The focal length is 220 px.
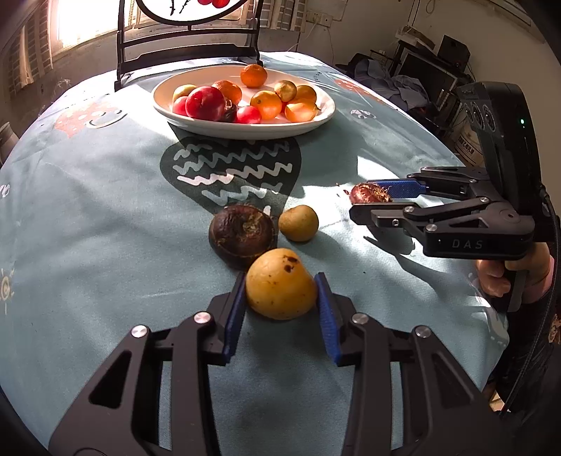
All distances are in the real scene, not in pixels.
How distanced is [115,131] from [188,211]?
0.185 meters

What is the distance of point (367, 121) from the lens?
308mm

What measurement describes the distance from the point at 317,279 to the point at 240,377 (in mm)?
71

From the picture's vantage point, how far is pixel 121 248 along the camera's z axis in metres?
0.123

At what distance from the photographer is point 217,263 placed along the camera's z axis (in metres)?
0.134

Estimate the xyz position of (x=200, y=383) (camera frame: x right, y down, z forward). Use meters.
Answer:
(-0.023, 0.046, 0.046)

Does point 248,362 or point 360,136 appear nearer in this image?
point 248,362

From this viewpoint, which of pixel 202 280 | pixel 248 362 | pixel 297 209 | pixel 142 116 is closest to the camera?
pixel 248 362

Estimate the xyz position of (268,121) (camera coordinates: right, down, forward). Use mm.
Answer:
(-15, -124, 243)

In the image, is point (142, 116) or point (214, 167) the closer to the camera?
point (214, 167)

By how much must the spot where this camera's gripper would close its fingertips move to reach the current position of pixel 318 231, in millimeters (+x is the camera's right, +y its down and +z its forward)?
(29, -28, 34)

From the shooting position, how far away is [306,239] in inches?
5.86

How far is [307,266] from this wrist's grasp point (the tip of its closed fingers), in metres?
0.023

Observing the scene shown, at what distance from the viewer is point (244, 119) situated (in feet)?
0.682

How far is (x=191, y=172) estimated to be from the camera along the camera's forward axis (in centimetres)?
18.2

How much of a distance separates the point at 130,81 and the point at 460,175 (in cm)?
61.3

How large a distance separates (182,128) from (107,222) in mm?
122

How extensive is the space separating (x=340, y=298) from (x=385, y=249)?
9.2 cm

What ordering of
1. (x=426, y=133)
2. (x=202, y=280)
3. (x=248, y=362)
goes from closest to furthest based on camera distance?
(x=248, y=362), (x=202, y=280), (x=426, y=133)

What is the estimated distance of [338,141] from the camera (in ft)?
0.828

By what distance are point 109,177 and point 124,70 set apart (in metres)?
0.394

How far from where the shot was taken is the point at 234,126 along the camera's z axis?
17.7 cm

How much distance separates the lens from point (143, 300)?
107mm

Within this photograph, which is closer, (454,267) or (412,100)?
(454,267)

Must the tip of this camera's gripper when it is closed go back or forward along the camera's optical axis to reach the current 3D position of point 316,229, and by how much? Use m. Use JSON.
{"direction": "forward", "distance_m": 0.019}

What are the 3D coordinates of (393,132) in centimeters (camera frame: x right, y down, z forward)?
(18.7, -14.9, 29.9)

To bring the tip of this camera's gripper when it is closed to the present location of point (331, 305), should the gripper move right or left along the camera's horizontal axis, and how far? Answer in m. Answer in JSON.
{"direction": "right", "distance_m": 0.023}
